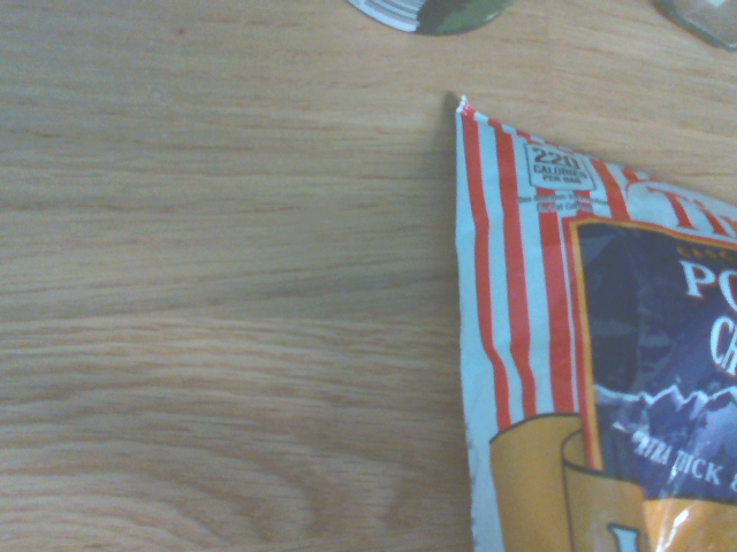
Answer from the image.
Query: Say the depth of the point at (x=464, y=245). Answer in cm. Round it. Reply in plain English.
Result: From the lens, the point at (x=464, y=245) is about 16 cm away.
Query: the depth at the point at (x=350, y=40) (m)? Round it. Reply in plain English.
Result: The point at (x=350, y=40) sits 0.18 m from the camera.
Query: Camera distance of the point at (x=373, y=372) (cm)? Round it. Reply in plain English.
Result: The estimated depth of the point at (x=373, y=372) from the camera is 17 cm.
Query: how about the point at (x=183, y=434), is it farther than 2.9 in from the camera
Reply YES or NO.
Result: YES
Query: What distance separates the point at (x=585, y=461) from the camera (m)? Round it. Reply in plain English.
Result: The z-distance from the camera to the point at (x=585, y=461) is 0.13 m.
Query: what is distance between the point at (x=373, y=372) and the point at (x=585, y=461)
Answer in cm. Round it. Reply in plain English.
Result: The distance separating the point at (x=373, y=372) and the point at (x=585, y=461) is roughly 5 cm.
